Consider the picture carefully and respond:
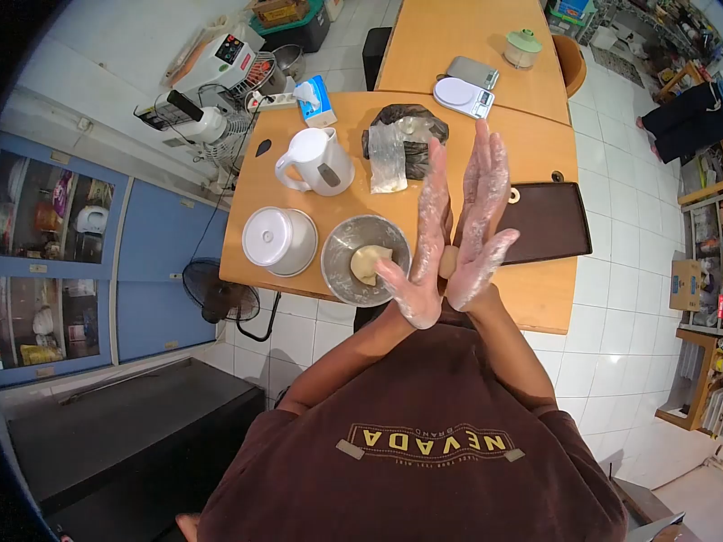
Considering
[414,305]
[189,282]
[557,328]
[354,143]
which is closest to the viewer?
[414,305]

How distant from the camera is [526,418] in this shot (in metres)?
0.243

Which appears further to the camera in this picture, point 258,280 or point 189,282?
point 189,282

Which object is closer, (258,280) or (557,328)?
(557,328)

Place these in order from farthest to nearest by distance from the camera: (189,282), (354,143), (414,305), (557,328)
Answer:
(189,282) → (354,143) → (557,328) → (414,305)

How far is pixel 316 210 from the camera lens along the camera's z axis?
2.799 ft

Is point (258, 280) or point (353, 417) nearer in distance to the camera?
point (353, 417)

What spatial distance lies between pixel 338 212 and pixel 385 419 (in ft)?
2.230

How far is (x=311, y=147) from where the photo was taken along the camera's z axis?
0.638 metres

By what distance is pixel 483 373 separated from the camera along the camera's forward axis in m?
0.338

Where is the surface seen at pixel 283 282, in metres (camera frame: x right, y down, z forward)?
(-0.245, 0.034, 0.846)

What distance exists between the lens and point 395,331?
312 millimetres

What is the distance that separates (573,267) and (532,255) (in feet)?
0.454

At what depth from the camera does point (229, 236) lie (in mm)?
921

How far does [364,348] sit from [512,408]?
19.5 cm

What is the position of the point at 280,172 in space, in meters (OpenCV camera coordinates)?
(-0.217, -0.255, 0.676)

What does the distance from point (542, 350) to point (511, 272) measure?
92.7 cm

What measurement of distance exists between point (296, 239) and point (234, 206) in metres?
0.379

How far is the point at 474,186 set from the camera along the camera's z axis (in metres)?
0.244

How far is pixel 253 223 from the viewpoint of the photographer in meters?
0.750

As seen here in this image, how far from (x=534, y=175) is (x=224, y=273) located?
1.092m

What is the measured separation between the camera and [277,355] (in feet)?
5.278

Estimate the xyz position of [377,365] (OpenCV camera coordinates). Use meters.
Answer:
(0.021, 0.128, 0.360)
